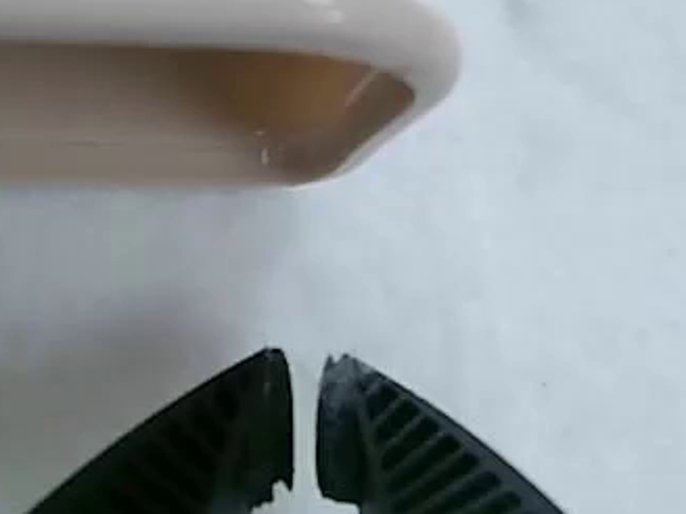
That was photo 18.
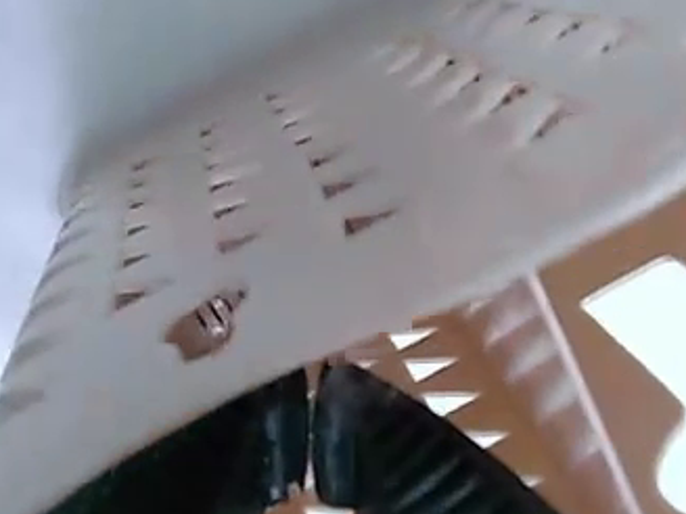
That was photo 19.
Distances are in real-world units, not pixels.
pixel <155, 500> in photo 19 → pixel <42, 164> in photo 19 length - 0.15 meters
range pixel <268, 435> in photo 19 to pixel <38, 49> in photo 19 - 0.14 meters
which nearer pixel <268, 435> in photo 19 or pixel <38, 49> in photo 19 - pixel <268, 435> in photo 19
